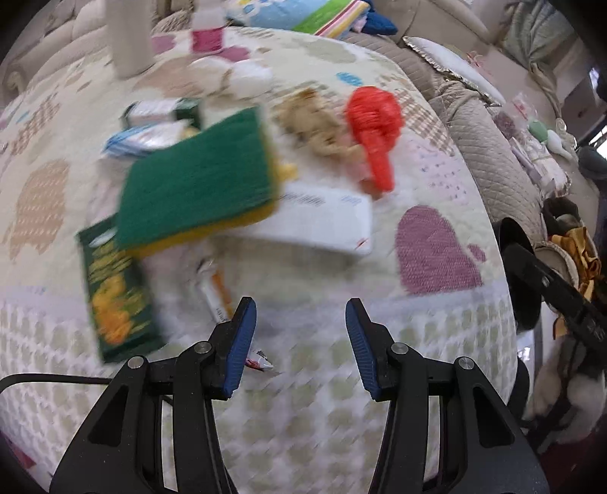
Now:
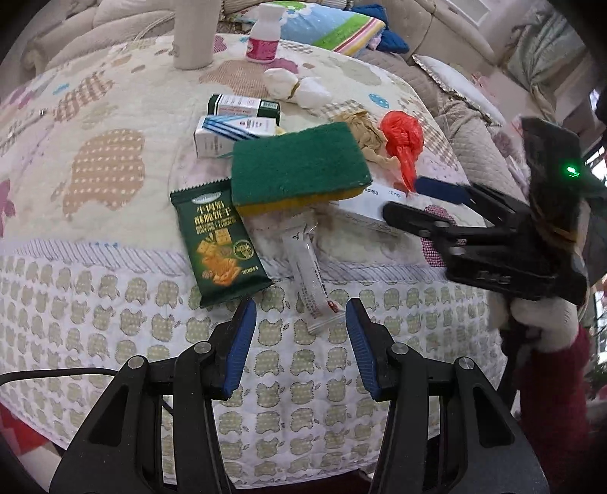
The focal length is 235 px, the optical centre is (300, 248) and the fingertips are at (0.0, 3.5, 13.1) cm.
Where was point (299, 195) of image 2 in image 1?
[183, 228]
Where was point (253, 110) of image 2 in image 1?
[167, 115]
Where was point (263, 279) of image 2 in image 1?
[155, 337]
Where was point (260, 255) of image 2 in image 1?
[161, 304]
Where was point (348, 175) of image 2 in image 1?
[243, 190]
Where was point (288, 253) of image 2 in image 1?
[195, 298]
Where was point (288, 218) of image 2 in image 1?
[192, 253]
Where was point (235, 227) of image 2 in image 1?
[132, 271]
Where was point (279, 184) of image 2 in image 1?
[163, 214]
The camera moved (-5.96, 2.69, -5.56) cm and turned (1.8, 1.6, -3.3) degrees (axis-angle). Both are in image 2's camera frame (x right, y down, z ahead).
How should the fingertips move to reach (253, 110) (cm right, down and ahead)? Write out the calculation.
In image 1: (167, 115)
Lens distortion: too large to triangulate
Estimated depth ≈ 20.4 cm
Right of the camera ≈ -4.7 cm
Down from the camera ≈ -13.9 cm
Offset = (right, down, depth) - fingertips = (-4.7, -13.9, 20.4) - (0.0, 3.5, 13.1) = (-4.7, -17.4, 7.3) cm
Would closing now pinch that exact spot? no
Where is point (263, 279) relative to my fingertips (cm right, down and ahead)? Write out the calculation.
In image 1: (155, 337)
Lens distortion: too large to triangulate
Estimated depth ≈ 15.6 cm
Right of the camera = (x - centre x) · depth / focal length = (263 - 300) · 15.6 / 235 = -2.5 cm
Down from the camera = (y - centre y) · depth / focal length = (279 - 248) · 15.6 / 235 = 2.1 cm
Offset = (right, down, depth) - fingertips = (-2.5, 2.1, 15.6) - (0.0, 3.5, 13.1) = (-2.5, -1.4, 2.5) cm
Would closing now pinch that exact spot? no
